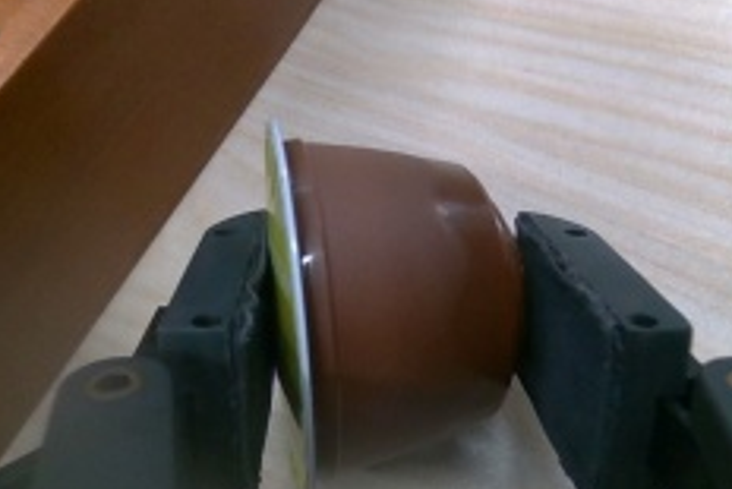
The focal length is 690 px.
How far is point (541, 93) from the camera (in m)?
0.140
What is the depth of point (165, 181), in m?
0.133
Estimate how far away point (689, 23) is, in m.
0.142
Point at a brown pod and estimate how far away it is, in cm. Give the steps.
Location: (411, 263)
Endpoints: (397, 155), (426, 444)
Size in pixels = √((426 − 397)² + (444 − 155)²) = 290 px
True size ≈ 3.8 cm
Depth = focal length × true size ÷ size in pixels = 690 × 3.8 ÷ 290 = 9.0 cm
